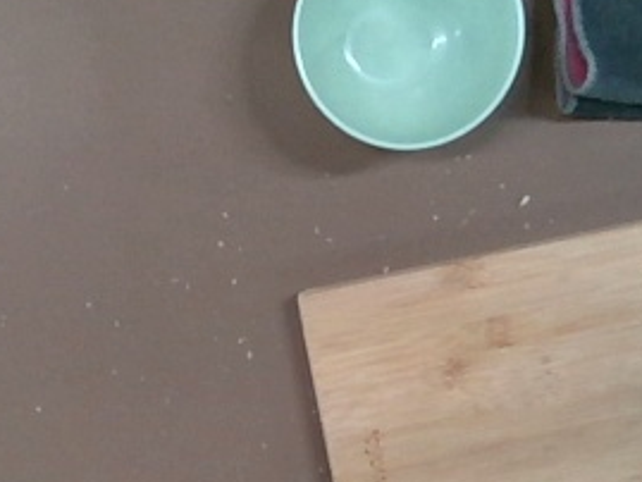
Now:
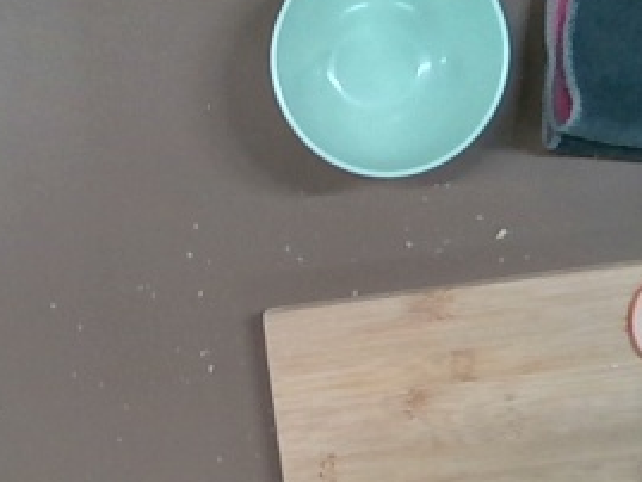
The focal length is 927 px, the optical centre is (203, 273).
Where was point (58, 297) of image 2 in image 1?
[93, 295]
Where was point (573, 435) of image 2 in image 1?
[611, 392]
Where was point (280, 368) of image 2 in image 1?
[319, 348]
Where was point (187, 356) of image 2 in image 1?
[225, 344]
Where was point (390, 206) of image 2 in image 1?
[414, 181]
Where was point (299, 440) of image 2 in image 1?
[343, 418]
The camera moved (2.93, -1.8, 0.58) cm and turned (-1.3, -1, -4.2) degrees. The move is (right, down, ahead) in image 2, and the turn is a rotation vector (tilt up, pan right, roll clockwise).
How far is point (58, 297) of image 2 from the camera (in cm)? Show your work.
Same point in image 1: (93, 295)
Lens distortion: small
With the camera's turn undone = (93, 295) rotated by (1.3, 1, 4.2) degrees = (109, 266)
Parallax in x = 109 - 58 = 51 px
Pixels from centre = 109 - 203 = -94 px
Depth = (focal length · move right - pixels from centre · move ahead) / parallax = (927 · 2.93 - (-94) · 0.58) / 51 = (2716.11 - (-54.52)) / 51 = 2770.63 / 51 = 54.3 cm
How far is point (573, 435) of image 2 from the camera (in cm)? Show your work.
Same point in image 1: (611, 392)
Lens distortion: small
With the camera's turn undone = (611, 392) rotated by (1.3, 1, 4.2) degrees = (620, 402)
Parallax in x = 620 - 573 = 47 px
Pixels from centre = 620 - 203 = 417 px
Depth = (focal length · move right - pixels from centre · move ahead) / parallax = (927 · 2.93 - 417 · 0.58) / 47 = (2716.11 - 241.86) / 47 = 2474.25 / 47 = 52.6 cm
